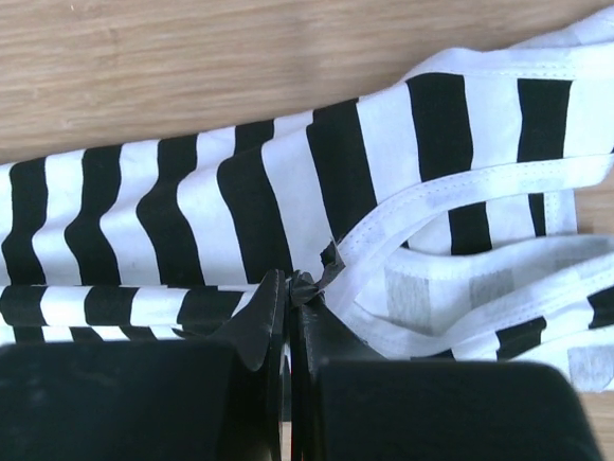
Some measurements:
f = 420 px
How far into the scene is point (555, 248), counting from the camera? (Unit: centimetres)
17.6 centimetres
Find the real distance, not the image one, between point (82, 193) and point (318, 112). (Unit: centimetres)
12.8 centimetres
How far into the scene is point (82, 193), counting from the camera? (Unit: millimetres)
211 millimetres
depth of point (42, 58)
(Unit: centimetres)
20.6 centimetres
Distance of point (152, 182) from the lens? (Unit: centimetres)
20.4 centimetres
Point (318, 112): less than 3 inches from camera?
No
